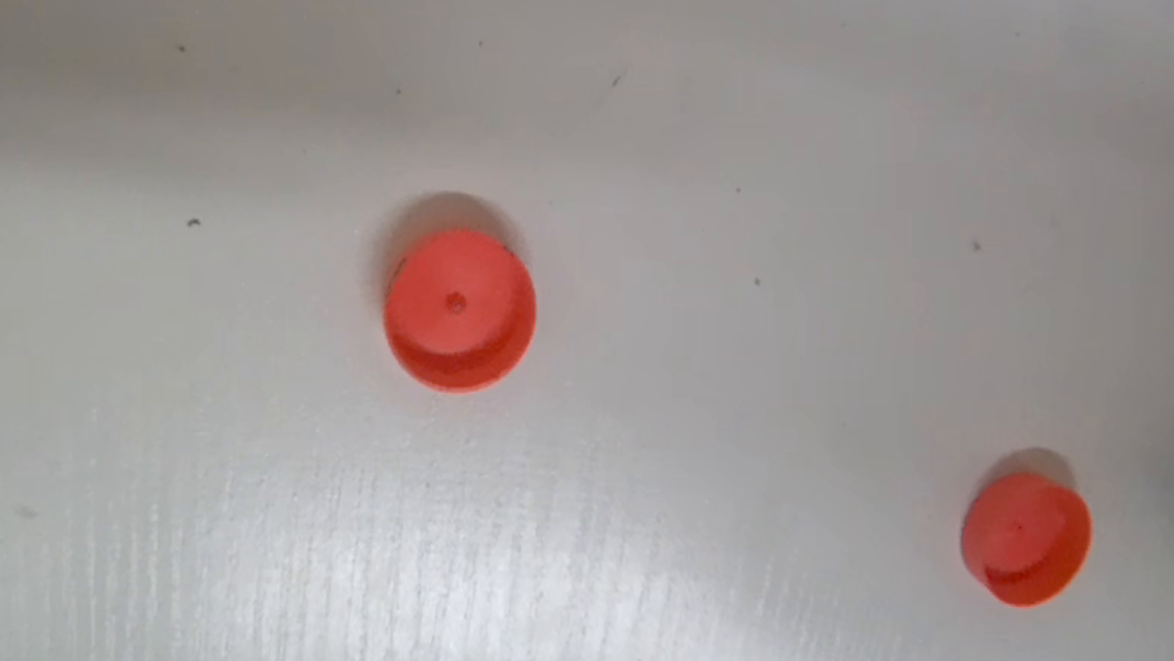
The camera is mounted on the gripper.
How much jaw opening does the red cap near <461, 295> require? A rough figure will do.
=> around 1 inch
